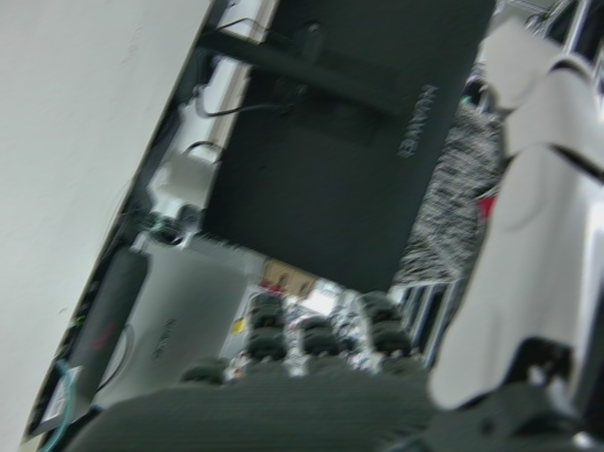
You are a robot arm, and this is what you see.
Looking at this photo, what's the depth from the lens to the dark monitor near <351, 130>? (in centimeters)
80.5 cm

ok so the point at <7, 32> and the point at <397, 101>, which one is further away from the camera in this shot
The point at <397, 101>

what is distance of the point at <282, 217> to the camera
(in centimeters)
82.8 cm

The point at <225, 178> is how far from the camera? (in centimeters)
85.0 cm

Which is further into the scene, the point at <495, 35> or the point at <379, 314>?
The point at <379, 314>

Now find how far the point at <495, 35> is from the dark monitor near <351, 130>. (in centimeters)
67.6 cm

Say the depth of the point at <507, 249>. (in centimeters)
10.3 cm

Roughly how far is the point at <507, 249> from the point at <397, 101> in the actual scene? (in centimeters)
65.9 cm

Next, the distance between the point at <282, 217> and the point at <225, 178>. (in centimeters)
11.3 cm

